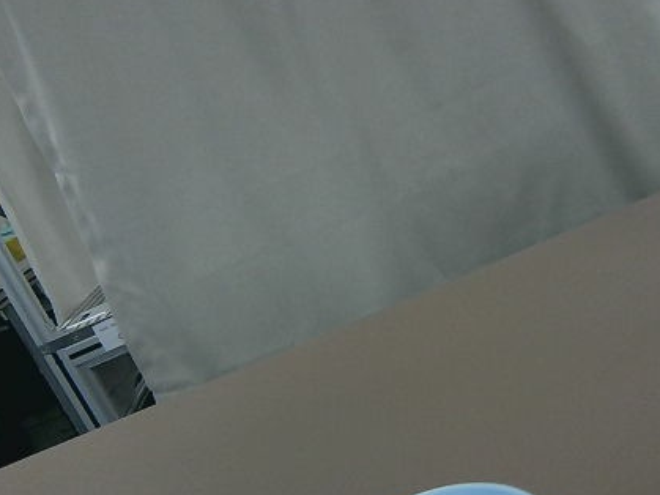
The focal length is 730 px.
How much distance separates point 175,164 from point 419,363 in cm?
75.0

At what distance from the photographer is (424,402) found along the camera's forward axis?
44.8 cm

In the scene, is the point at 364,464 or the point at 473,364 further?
the point at 473,364

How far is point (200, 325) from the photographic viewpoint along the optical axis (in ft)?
3.952

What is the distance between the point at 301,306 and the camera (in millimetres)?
1199

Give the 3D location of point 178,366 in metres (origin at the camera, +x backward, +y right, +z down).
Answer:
(-1.220, -0.248, 0.196)

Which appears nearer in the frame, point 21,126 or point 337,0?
point 337,0

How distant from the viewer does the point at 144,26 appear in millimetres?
1116

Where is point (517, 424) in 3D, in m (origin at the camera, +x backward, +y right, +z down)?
(-0.382, 0.099, 0.094)

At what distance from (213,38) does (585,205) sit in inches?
25.24

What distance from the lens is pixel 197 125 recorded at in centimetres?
114.6

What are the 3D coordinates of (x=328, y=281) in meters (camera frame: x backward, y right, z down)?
(-1.192, -0.002, 0.055)

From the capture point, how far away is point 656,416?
1.108 feet

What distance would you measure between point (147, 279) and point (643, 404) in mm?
951

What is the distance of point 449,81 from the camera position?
1.140m

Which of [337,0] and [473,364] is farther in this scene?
[337,0]

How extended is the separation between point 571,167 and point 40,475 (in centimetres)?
88.9

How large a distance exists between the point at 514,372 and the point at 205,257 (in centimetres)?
81.2

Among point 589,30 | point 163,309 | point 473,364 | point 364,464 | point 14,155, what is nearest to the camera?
point 364,464

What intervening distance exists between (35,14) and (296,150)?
42.7 cm

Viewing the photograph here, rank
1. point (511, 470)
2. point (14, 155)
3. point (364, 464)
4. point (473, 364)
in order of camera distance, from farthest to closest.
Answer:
point (14, 155) → point (473, 364) → point (364, 464) → point (511, 470)

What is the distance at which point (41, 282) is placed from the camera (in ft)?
4.474

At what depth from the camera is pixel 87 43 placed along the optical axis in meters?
1.117
